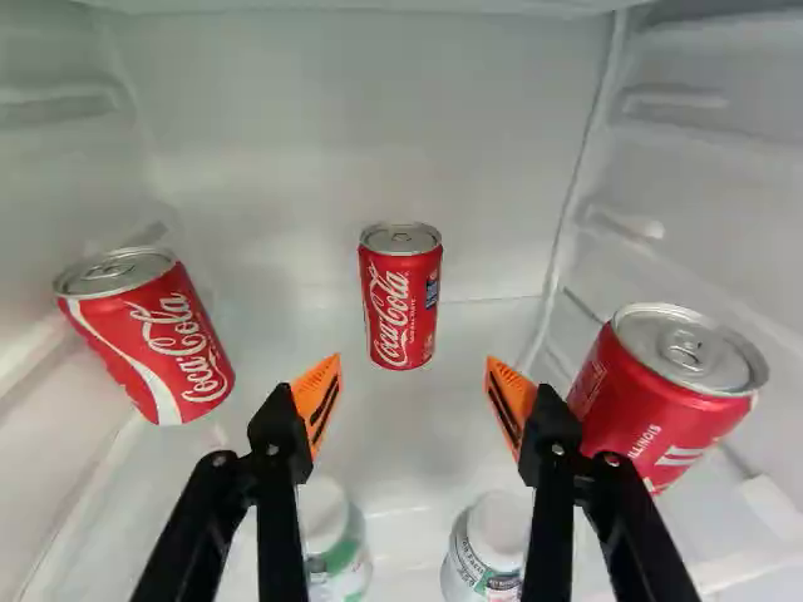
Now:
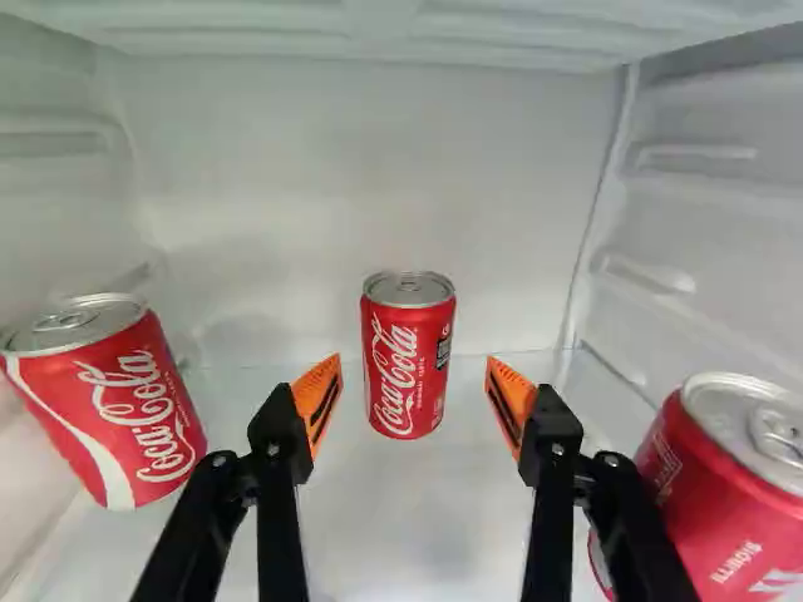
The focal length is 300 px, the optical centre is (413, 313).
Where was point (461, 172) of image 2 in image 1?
[451, 123]
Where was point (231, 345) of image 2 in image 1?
[243, 295]
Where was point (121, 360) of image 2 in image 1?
[162, 301]
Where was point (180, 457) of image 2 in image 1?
[215, 382]
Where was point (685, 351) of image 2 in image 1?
[649, 293]
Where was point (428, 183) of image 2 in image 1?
[419, 135]
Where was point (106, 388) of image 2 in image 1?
[152, 324]
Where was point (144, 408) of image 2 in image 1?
[184, 341]
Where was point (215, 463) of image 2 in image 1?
on the gripper
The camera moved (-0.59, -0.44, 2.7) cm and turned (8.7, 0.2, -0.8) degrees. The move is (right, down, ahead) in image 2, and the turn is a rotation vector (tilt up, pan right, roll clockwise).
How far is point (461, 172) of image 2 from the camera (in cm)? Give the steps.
Match in image 1: (451, 123)
Lens distortion: small
Without the rotation = (451, 123) rotated by (-8.7, -0.2, 0.8) degrees = (449, 182)
Parallax in x = 449 - 461 = -12 px
Pixels from centre = 449 - 413 = 36 px
Depth = (focal length × move right - pixels from centre × move ahead) / parallax = (300 × (-0.59) - 36 × 2.7) / (-12) = (-177 - 97.2) / (-12) = -274.2 / (-12) = 22.8 cm
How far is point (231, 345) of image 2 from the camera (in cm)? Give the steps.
Match in image 1: (243, 295)
Lens distortion: small
Without the rotation = (243, 295) rotated by (-8.7, -0.2, 0.8) degrees = (241, 338)
Parallax in x = 241 - 231 = 10 px
Pixels from centre = 241 - 413 = -172 px
Depth = (focal length × move right - pixels from centre × move ahead) / parallax = (300 × (-0.59) - (-172) × 2.7) / 10 = (-177 - (-464.4)) / 10 = 287.4 / 10 = 28.7 cm
